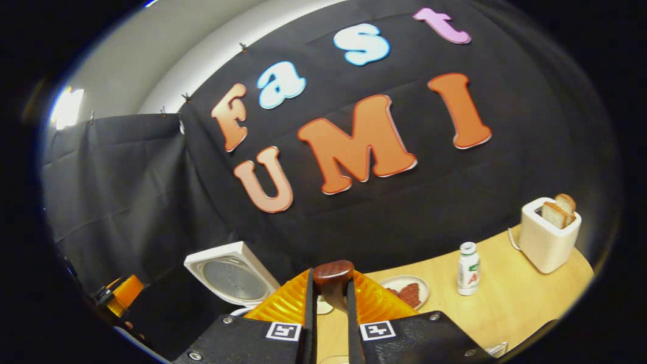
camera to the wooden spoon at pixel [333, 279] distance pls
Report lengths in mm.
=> about 114 mm
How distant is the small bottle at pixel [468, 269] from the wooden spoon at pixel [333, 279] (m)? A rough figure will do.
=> about 0.41 m
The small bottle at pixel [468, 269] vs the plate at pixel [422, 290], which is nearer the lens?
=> the small bottle
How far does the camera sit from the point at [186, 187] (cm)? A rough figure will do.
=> about 101 cm
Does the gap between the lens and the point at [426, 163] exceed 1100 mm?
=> no
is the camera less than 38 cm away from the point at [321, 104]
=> no
